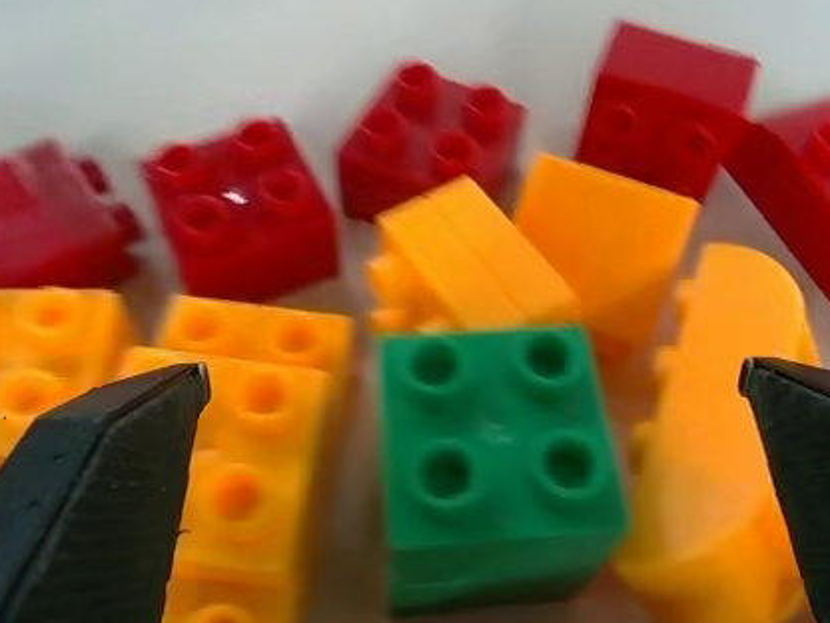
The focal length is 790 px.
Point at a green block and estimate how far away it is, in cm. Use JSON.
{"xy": [499, 458], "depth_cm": 10.3}
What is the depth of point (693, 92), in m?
0.156
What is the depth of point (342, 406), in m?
0.138
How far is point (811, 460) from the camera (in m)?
0.086
